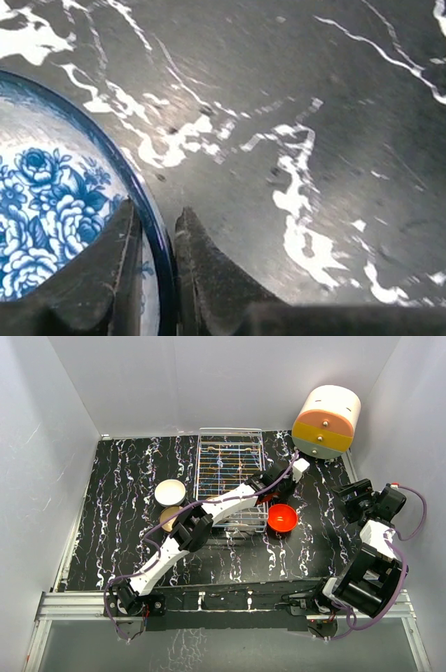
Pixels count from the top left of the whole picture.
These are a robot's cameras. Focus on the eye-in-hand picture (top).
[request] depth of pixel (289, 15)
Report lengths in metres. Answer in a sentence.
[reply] From where the picture was taken, pixel (289, 15) is about 0.214 m away.
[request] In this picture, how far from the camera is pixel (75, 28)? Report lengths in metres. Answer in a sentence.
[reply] Seen from the camera, pixel (75, 28) lies at a depth of 0.197 m.
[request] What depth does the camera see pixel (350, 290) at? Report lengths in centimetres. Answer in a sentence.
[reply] Measured from the camera, pixel (350, 290) is 20.6 cm away.
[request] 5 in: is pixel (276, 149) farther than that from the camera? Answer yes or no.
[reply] yes
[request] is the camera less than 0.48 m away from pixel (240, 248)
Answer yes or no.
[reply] yes
